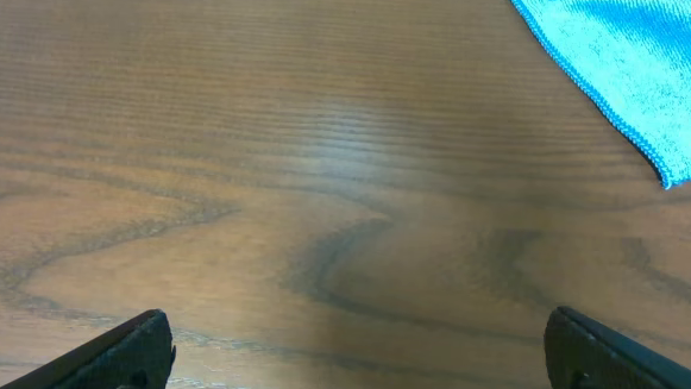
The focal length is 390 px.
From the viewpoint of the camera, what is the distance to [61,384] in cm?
6.5

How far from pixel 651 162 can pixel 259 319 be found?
234 mm

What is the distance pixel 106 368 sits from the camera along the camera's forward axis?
2.97 inches

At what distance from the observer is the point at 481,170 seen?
21.3cm

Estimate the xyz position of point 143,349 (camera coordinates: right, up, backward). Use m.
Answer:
(-0.045, -0.035, -0.087)

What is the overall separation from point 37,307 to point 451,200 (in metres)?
0.205

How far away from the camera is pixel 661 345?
17.9cm

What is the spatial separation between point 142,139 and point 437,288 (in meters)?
0.175

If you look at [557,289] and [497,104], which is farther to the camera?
[497,104]

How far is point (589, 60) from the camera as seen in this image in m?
0.244

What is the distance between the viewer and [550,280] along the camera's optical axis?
19.0cm

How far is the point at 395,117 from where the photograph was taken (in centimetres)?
22.4

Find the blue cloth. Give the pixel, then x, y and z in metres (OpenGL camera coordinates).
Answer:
[641, 56], at (0.192, 0.089, -0.245)

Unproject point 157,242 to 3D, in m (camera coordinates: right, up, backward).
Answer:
(-0.092, -0.023, -0.190)

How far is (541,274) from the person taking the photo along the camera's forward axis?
19.1cm

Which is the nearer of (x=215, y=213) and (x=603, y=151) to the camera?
(x=215, y=213)

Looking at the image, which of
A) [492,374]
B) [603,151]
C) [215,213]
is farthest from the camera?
[603,151]

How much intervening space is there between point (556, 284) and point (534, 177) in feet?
0.193
